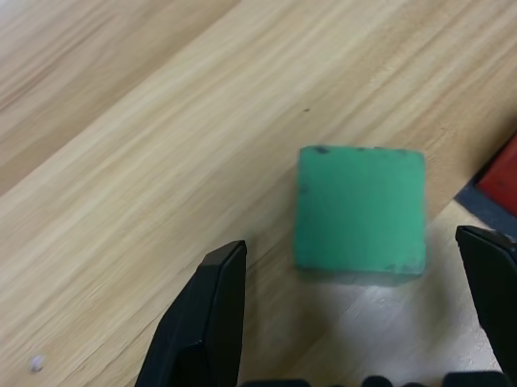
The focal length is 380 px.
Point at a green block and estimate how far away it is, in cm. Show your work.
Position in the image: (361, 207)
Endpoints: (295, 210), (425, 217)
Span in the image = √((425 - 295)² + (217 - 210)²) = 130 px
Actual span ≈ 4.0 cm
Depth = focal length · actual span / span in the image = 380 · 4.0 / 130 = 11.7 cm
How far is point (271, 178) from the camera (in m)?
0.161
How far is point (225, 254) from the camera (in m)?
0.111
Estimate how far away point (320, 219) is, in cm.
11.6
